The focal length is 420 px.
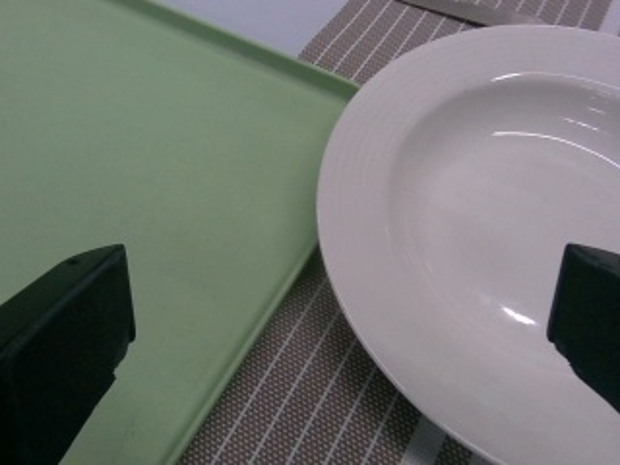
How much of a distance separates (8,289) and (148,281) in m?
0.067

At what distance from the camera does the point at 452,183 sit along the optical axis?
20.9cm

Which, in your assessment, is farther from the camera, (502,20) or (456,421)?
(502,20)

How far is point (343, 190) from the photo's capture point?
182 millimetres

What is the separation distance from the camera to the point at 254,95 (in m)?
0.245

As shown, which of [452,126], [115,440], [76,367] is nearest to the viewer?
[76,367]

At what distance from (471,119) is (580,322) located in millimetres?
154

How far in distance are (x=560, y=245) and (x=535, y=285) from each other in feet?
0.083

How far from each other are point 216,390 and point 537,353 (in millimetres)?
132

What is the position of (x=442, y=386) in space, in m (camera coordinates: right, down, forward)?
(0.047, 0.054, 0.149)

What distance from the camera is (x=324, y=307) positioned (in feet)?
0.630

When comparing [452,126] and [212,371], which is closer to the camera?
[212,371]

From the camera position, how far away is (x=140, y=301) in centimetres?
19.2

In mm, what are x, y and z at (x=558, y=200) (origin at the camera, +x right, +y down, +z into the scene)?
(120, -15, 206)

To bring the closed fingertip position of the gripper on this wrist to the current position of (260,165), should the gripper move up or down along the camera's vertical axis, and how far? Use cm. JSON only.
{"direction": "up", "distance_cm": 4.2}

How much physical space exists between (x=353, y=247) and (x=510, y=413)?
81mm

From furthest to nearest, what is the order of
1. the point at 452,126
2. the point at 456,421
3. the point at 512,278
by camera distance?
the point at 452,126, the point at 512,278, the point at 456,421

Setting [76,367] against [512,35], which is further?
[512,35]

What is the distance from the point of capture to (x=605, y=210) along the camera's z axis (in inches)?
8.00

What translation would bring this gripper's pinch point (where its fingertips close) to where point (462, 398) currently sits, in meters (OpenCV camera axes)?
(0.047, 0.051, 0.035)

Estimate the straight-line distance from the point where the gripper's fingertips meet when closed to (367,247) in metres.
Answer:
0.063

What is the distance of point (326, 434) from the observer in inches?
6.64

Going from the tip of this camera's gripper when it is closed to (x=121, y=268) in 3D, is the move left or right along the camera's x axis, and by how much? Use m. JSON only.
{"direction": "left", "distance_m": 0.043}

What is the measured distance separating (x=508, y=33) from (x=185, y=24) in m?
0.189

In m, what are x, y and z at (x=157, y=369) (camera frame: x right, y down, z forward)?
(-0.065, 0.058, 0.178)

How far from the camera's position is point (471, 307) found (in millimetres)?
184

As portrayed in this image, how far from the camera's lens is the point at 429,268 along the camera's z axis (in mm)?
190
